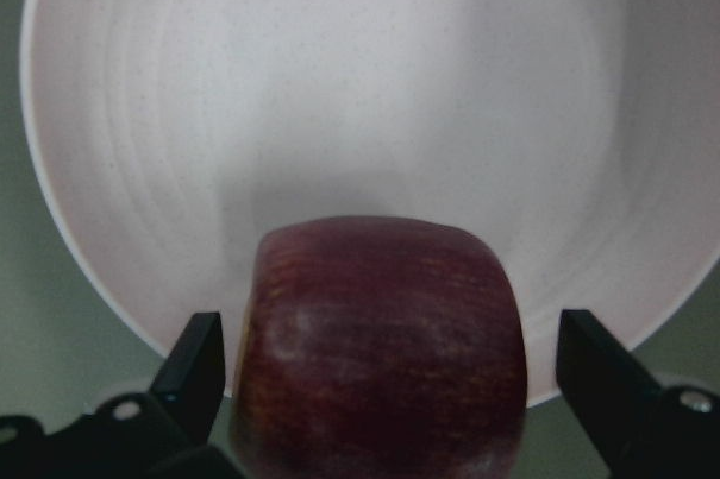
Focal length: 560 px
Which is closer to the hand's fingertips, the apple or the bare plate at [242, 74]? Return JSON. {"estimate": "apple"}
